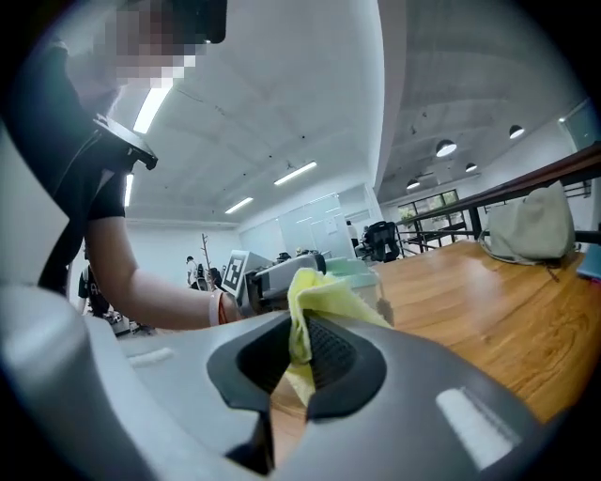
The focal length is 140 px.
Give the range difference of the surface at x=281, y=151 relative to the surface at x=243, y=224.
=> Roughly -212cm
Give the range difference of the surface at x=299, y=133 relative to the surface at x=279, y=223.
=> Roughly -187cm
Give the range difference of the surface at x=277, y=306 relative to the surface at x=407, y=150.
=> Roughly -349cm
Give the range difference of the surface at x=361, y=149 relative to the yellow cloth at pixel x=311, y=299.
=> Roughly 339cm
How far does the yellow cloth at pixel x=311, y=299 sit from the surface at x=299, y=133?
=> Roughly 397cm
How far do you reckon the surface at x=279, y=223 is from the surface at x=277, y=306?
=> Roughly 483cm
